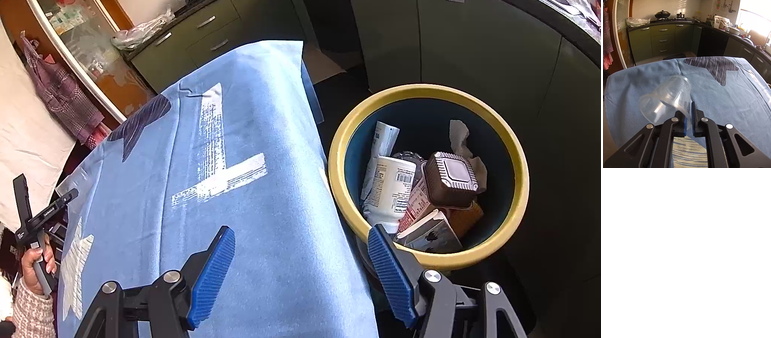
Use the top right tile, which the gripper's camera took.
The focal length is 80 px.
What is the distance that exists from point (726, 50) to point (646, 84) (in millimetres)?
1084

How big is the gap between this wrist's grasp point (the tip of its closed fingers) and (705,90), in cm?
8.2

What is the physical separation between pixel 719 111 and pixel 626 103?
0.721ft

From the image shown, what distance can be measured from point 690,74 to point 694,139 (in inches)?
6.45

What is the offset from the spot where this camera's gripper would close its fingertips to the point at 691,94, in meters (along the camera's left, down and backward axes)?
(-0.008, -0.012, -0.053)

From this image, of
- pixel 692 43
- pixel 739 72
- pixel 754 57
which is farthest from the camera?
pixel 692 43

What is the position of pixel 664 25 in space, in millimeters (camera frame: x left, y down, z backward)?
(413, -1040, -1083)

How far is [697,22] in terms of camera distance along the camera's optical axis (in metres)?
1.385

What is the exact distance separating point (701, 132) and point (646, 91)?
15.4 cm

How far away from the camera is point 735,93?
7.87 inches

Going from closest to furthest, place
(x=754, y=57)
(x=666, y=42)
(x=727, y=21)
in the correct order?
(x=754, y=57)
(x=727, y=21)
(x=666, y=42)

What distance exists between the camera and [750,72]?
292mm

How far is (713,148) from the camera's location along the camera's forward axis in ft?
0.135

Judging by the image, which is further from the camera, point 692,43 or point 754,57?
point 692,43

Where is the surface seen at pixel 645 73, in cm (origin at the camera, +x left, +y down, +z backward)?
(11.3, -2.8, -19.2)

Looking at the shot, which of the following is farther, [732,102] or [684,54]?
[684,54]

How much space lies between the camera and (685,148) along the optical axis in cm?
10.5

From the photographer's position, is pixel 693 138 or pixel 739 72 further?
pixel 739 72

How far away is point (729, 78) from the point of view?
0.240 metres

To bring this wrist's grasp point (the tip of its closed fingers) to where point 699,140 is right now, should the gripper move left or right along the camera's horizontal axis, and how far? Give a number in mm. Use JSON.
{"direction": "right", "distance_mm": 19}

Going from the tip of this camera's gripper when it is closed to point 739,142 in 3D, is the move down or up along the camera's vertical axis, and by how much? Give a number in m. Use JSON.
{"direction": "down", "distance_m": 0.017}

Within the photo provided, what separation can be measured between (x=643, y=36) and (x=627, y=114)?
1434 mm

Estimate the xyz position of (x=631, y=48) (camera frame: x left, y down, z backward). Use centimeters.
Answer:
(101.9, -64.8, -108.4)

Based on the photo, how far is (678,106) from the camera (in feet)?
0.299

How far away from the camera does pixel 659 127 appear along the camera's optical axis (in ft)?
0.235

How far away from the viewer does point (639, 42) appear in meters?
1.102

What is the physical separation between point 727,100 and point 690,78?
0.116 meters
